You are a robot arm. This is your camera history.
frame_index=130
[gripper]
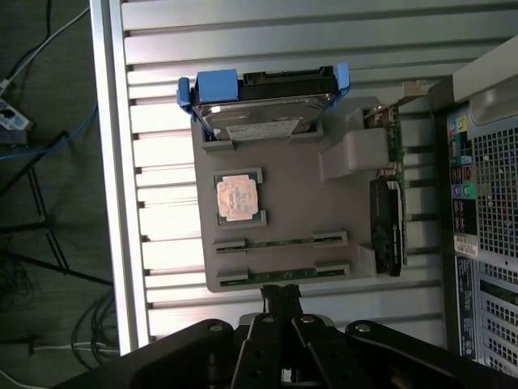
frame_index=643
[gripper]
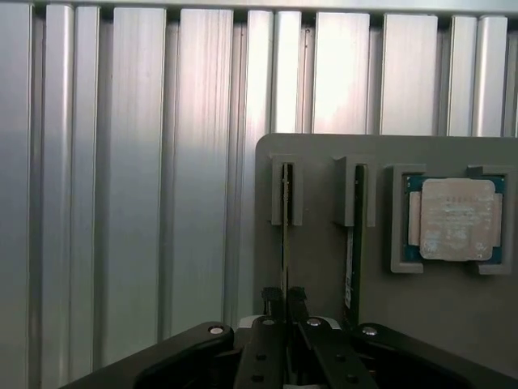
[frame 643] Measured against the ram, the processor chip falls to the right in the image.
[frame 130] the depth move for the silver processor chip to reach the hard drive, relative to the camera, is closer
